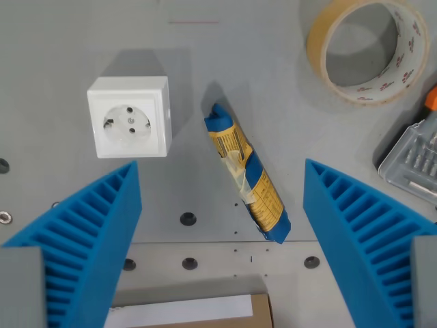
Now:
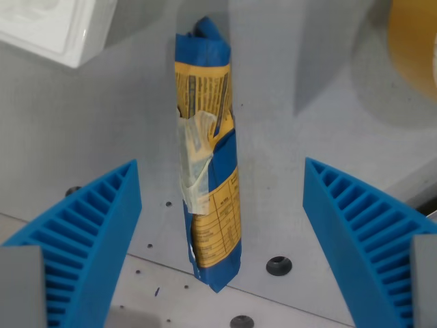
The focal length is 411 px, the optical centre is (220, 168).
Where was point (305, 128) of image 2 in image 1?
[292, 134]
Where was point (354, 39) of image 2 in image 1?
[295, 80]
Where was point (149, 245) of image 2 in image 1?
[235, 232]
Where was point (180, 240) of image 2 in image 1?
[251, 223]
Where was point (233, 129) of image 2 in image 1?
[253, 151]
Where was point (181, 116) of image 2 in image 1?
[222, 157]
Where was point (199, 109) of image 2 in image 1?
[228, 150]
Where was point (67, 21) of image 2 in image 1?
[156, 139]
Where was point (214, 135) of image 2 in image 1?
[242, 159]
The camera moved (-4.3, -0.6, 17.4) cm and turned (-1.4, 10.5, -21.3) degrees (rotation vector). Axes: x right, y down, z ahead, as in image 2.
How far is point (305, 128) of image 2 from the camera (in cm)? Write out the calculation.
Match in image 1: (292, 134)
Lens distortion: small
Corrected for the turn = (292, 134) rotated by (1.4, -10.5, 21.3) degrees = (227, 139)
Parallax in x = 227 - 305 = -78 px
Pixels from centre = 227 - 220 = 7 px
Depth = (focal length * move right - pixels from centre * move ahead) / parallax = (411 * (-4.3) - 7 * 17.4) / (-78) = (-1767.3 - 121.8) / (-78) = -1889.1 / (-78) = 24.2 cm
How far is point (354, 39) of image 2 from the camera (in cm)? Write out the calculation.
Match in image 1: (295, 80)
Lens distortion: small
Corrected for the turn = (295, 80) rotated by (1.4, -10.5, 21.3) degrees = (249, 91)
Parallax in x = 249 - 354 = -105 px
Pixels from centre = 249 - 220 = 29 px
Depth = (focal length * move right - pixels from centre * move ahead) / parallax = (411 * (-4.3) - 29 * 17.4) / (-105) = (-1767.3 - 504.6) / (-105) = -2271.9 / (-105) = 21.6 cm
